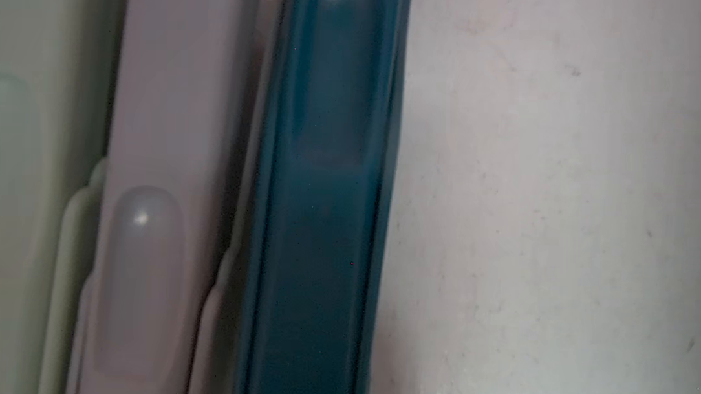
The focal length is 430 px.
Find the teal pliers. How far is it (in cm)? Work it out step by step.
Pixel: (322, 267)
Endpoints: (259, 150), (395, 167)
Size in the image = sqrt((395 - 259)**2 + (167 - 150)**2) = 137 px
Real size ~ 2.5 cm
Distance = focal length * real size / size in the image = 430 * 2.5 / 137 = 7.8 cm
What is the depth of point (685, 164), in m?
0.116
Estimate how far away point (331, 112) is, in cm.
7.9
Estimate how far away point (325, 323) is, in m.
0.082
